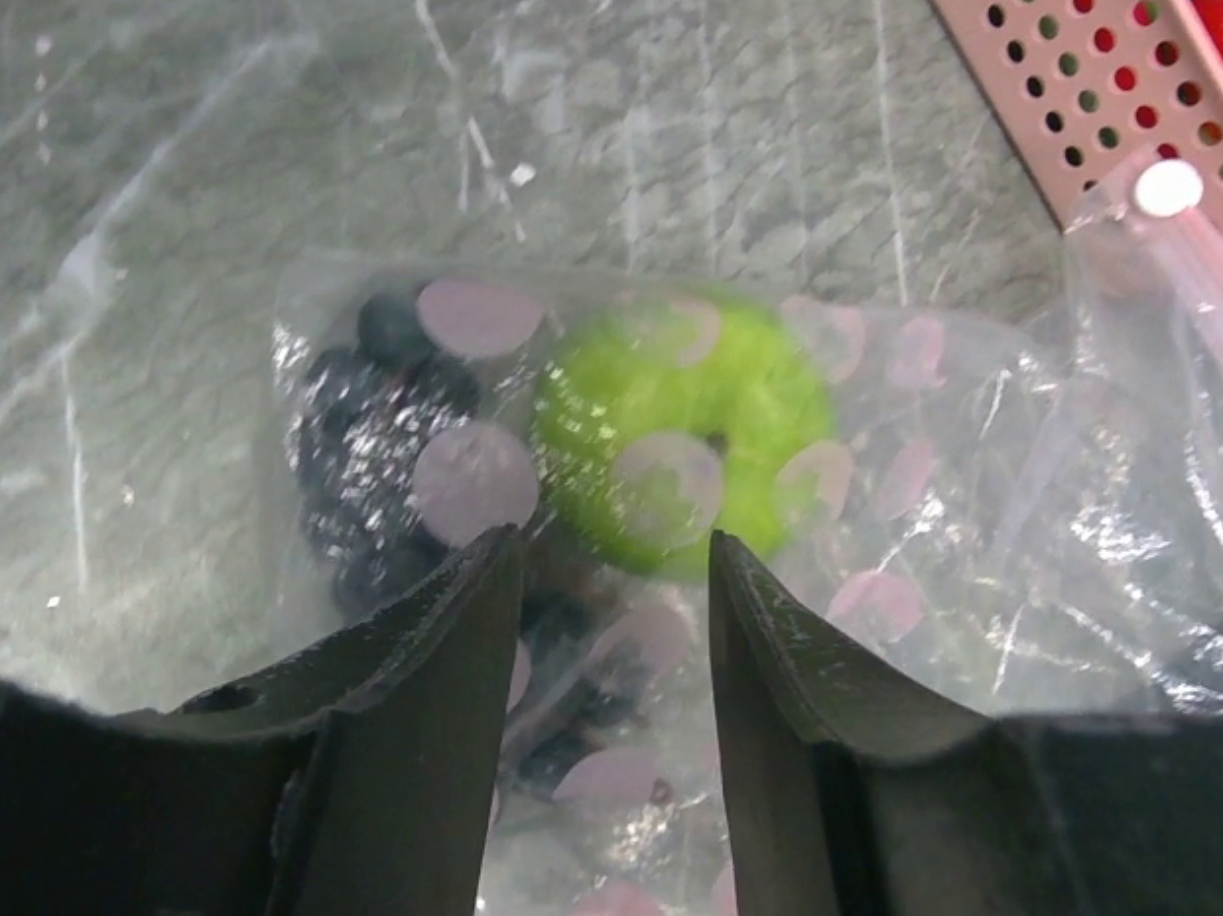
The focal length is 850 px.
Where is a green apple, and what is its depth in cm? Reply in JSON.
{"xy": [684, 402], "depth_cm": 19.6}
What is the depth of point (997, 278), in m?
0.328
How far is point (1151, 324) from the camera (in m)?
0.215
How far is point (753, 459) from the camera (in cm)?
20.1
